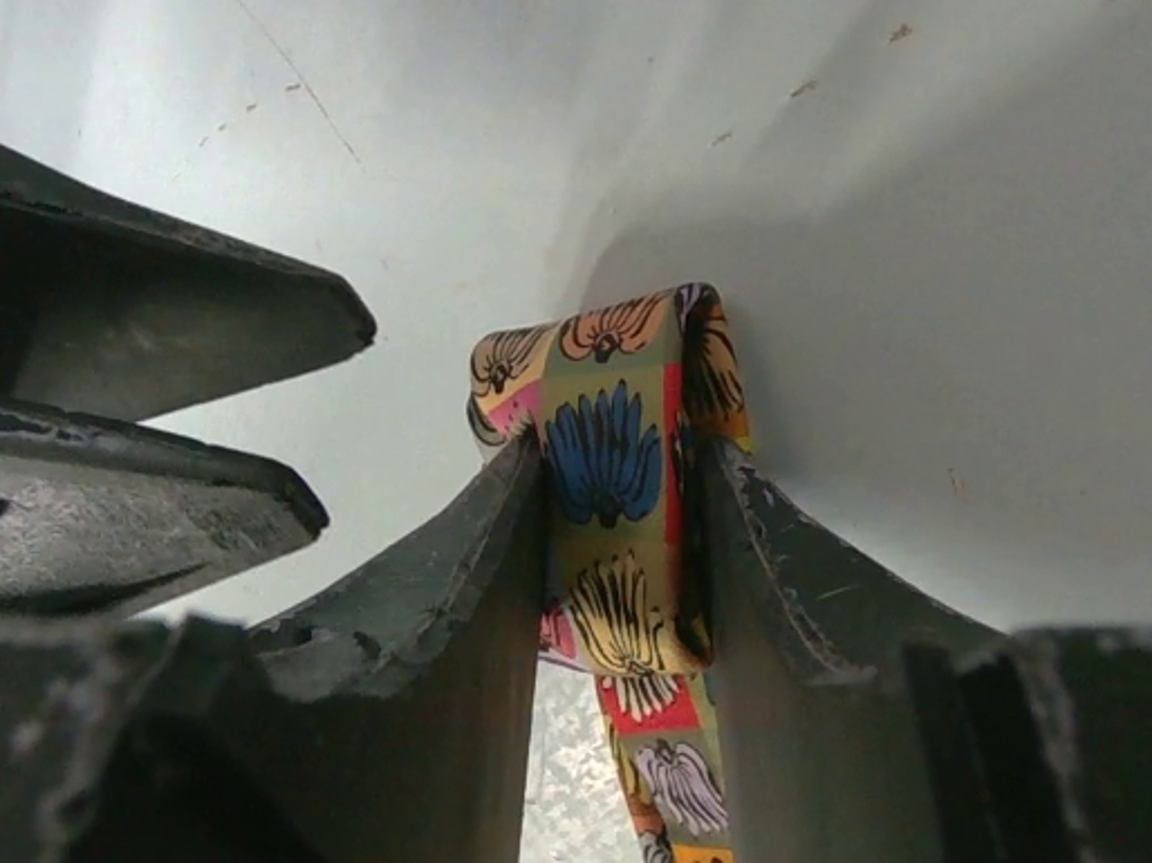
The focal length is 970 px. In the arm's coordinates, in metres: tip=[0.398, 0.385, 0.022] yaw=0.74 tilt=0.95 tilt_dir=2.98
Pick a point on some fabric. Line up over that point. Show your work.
Fabric: at (617, 377)
Spot straight below the gripper: (670, 432)
Error right in the image ≈ 0.009 m (as if seen from straight overhead; perspective puts the point's pixel left of the landing spot)
Error up in the image ≈ 0.015 m
Image right, in the arm's axes = (cos(yaw), sin(yaw)) = (cos(0.74), sin(0.74)) = (0.738, 0.674)
Image up, in the arm's axes = (-sin(yaw), cos(yaw)) = (-0.674, 0.738)
Move = error right × image right + error up × image up = 0.009 × (0.738, 0.674) + 0.015 × (-0.674, 0.738) = (-0.003, 0.017) m
Target = tip + move = (0.398, 0.385) + (-0.003, 0.017) = (0.395, 0.402) m
Length of the move = √((-0.003)² + 0.017²) = 0.017 m
Lined up before moving (within 0.02 m)? 0.017 < 0.02, so yes
